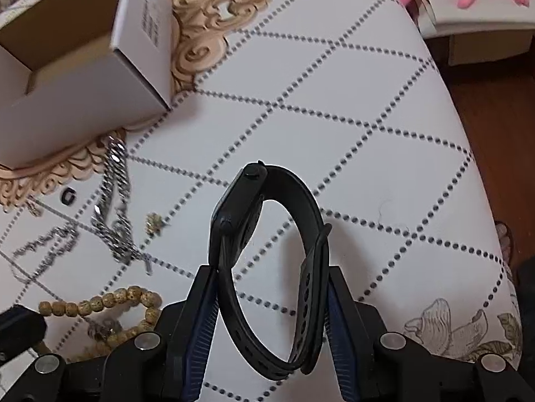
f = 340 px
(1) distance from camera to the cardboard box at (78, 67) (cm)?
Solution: 16.3
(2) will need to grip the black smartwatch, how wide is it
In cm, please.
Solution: 4.0
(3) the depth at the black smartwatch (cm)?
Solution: 13.0
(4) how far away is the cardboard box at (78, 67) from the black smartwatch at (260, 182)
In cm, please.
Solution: 12.8
